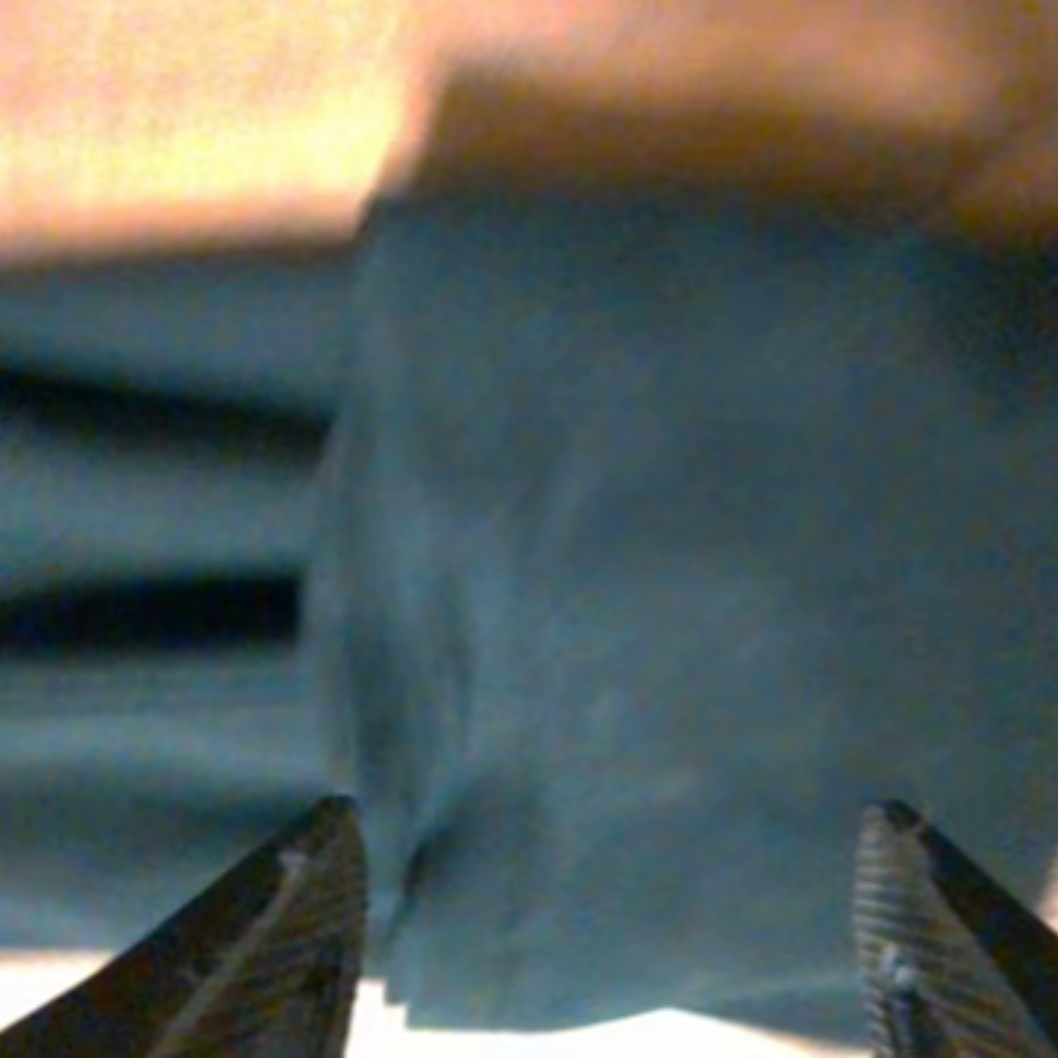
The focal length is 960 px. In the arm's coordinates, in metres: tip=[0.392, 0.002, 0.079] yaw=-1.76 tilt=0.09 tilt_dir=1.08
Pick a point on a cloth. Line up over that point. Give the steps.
Cloth: pixel (574, 524)
Where the gripper would land: (660, 528)
Error right in the image: about -0.016 m
Error up in the image: about 0.000 m
Image right, in the arm's axes = (cos(yaw), sin(yaw)) = (cos(-1.76), sin(-1.76)) = (-0.188, -0.982)
Image up, in the arm's axes = (-sin(yaw), cos(yaw)) = (0.982, -0.188)
Move = error right * image right + error up * image up = -0.016 * (-0.188, -0.982) + 0.000 * (0.982, -0.188) = (0.003, 0.016) m
New position = tip + move = (0.392, 0.002) + (0.003, 0.016) = (0.395, 0.018) m
Distance to move = sqrt(0.003^2 + 0.016^2) = 0.016 m
Lined up already (within 0.02 m)? 0.016 < 0.02, so yes
